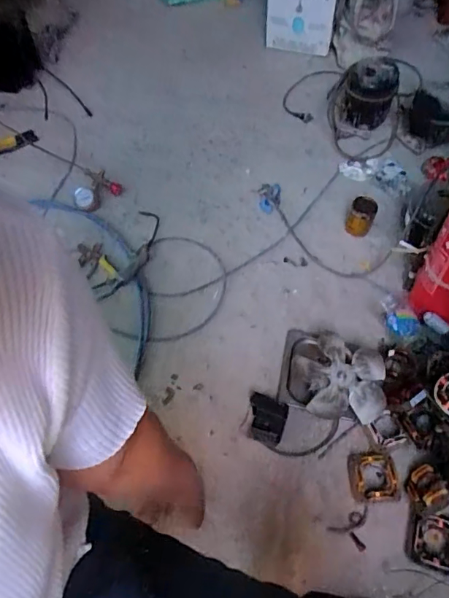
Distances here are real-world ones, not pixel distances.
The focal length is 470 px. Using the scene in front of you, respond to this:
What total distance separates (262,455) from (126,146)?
3.343ft

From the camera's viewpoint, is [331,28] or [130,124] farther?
[331,28]

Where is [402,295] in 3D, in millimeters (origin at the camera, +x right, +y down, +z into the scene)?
(421, -8, 1100)

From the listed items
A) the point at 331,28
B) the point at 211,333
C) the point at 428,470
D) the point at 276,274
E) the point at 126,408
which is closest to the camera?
the point at 126,408

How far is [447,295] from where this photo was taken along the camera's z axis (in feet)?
3.452

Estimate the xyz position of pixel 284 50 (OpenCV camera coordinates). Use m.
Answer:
(0.228, -0.950, 1.750)

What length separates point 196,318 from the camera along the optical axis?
1.047 m

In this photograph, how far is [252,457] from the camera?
0.898 metres

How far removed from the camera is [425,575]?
0.765 m

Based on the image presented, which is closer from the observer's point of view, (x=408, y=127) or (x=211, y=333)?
(x=211, y=333)

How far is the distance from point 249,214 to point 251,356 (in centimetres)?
41.8

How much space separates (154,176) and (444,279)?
0.931 m

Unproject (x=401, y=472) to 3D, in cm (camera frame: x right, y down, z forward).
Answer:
(33.8, 33.0, 90.4)

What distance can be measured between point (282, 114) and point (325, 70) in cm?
25.5

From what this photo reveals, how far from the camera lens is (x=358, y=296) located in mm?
1101

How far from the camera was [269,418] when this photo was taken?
2.976ft

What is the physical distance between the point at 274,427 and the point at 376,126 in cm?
98.0

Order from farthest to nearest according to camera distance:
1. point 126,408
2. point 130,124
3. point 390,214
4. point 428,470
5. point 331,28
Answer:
point 331,28
point 130,124
point 390,214
point 428,470
point 126,408

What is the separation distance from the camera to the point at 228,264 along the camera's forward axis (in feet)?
3.813

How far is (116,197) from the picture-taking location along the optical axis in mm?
1271

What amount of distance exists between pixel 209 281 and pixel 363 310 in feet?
1.194

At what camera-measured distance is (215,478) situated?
0.880 meters

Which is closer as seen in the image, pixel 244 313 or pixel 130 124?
pixel 244 313
